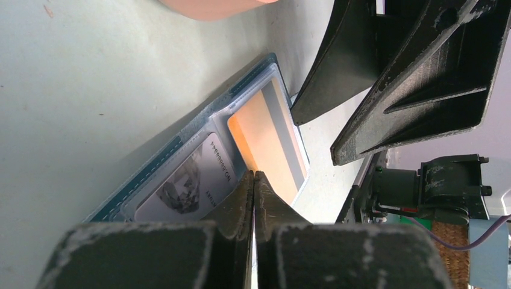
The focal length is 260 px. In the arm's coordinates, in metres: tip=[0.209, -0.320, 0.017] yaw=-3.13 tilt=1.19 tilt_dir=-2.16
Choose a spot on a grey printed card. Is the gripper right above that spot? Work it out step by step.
Grey printed card: pixel (187, 180)
Spot straight below the gripper: (237, 174)
Error right in the image: about -0.048 m
Error up in the image: about 0.004 m
Image right, in the arm's axes = (cos(yaw), sin(yaw)) = (cos(-3.13), sin(-3.13)) = (-1.000, -0.012)
Image up, in the arm's axes = (-sin(yaw), cos(yaw)) = (0.012, -1.000)
Move = error right * image right + error up * image up = -0.048 * (-1.000, -0.012) + 0.004 * (0.012, -1.000) = (0.048, -0.003) m
New position = tip + move = (0.209, -0.320) + (0.048, -0.003) = (0.257, -0.323) m
Distance to move = sqrt(0.048^2 + (-0.003)^2) = 0.048 m
Lined up (within 0.02 m)? 0.048 >= 0.02, so no
